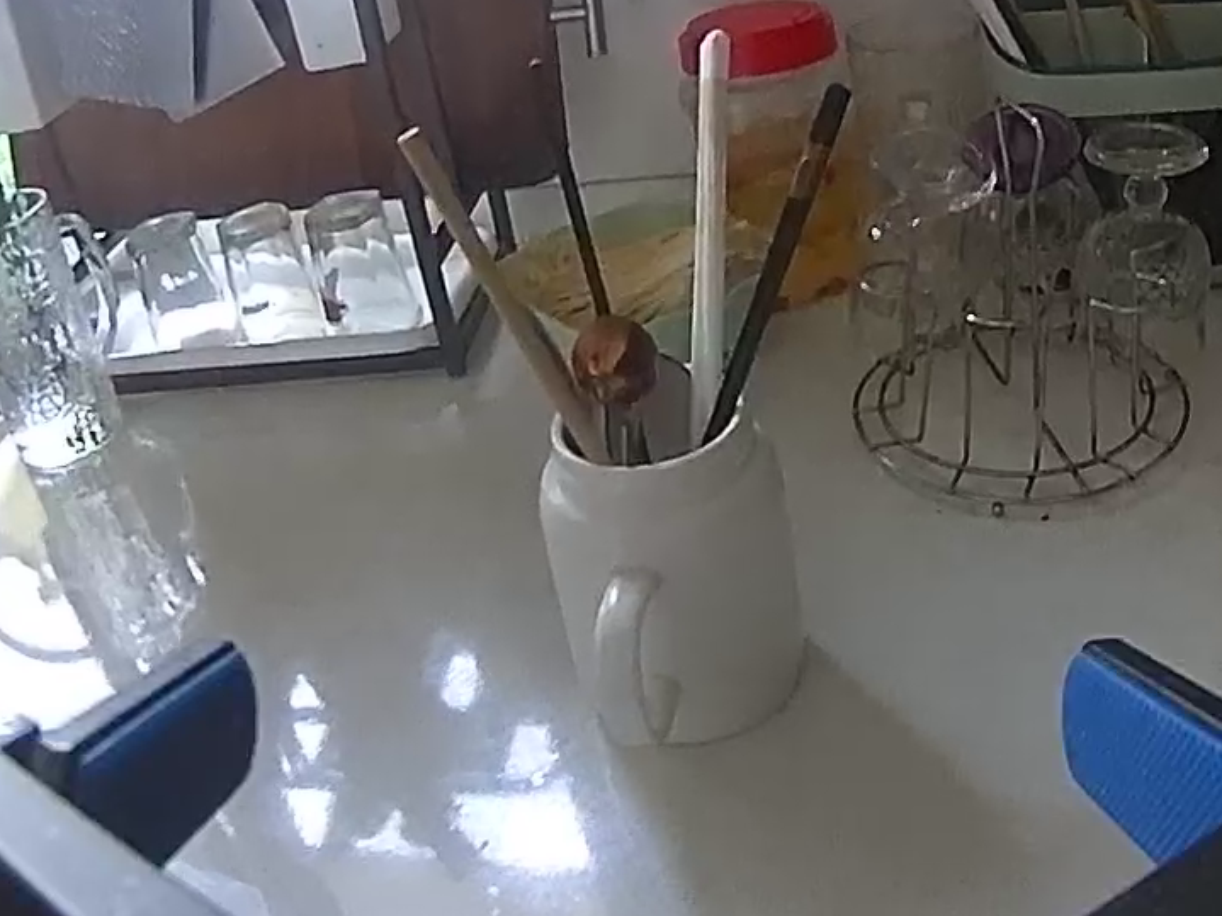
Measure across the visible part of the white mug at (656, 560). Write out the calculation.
True size: about 8.6 cm
Edge pixels: (554, 580), (788, 536)
Size in the image = sqrt((788 - 554)^2 + (580 - 536)^2) = 238 px
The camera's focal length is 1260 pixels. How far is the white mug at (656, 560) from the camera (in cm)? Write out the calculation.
Distance = focal length * true size / size in the image = 1260 * 8.6 / 238 = 45.5 cm
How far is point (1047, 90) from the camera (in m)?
0.659
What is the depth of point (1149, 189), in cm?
57.4
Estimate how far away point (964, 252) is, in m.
0.609
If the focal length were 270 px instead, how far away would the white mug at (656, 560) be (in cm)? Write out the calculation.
Distance = focal length * true size / size in the image = 270 * 8.6 / 238 = 9.8 cm
